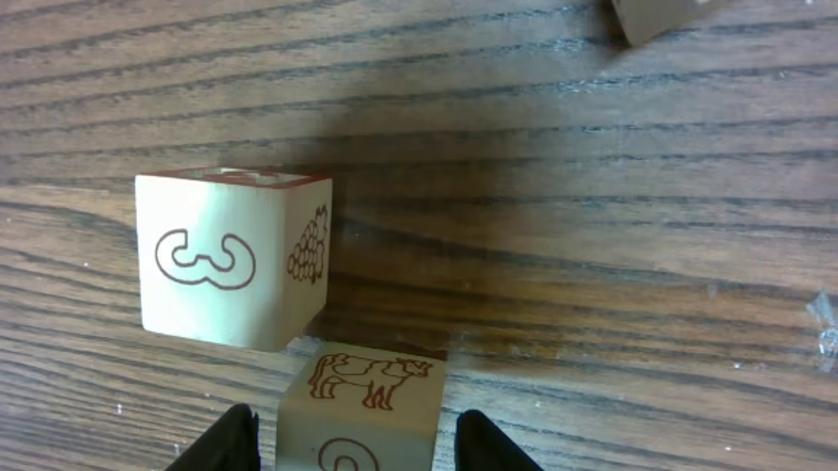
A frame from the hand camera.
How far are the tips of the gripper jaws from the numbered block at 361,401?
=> 0.7 centimetres, roughly.
